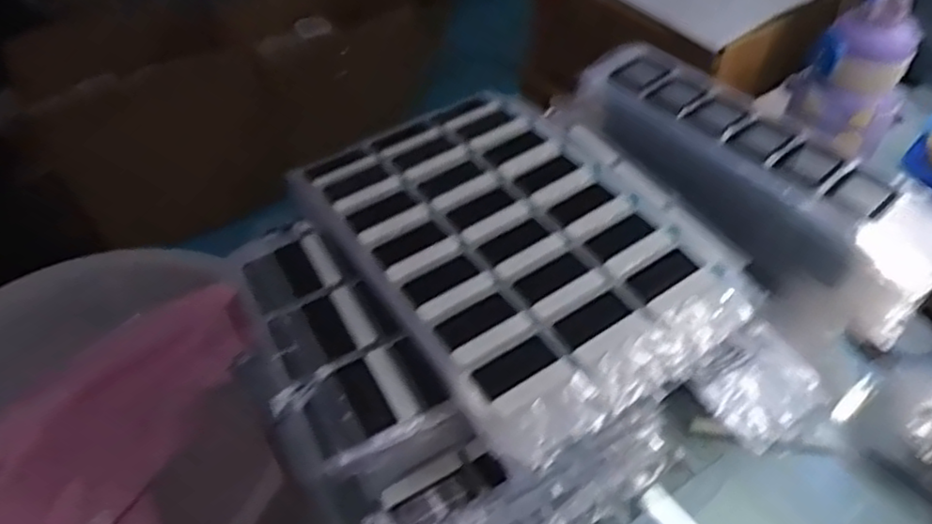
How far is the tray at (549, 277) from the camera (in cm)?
48.4
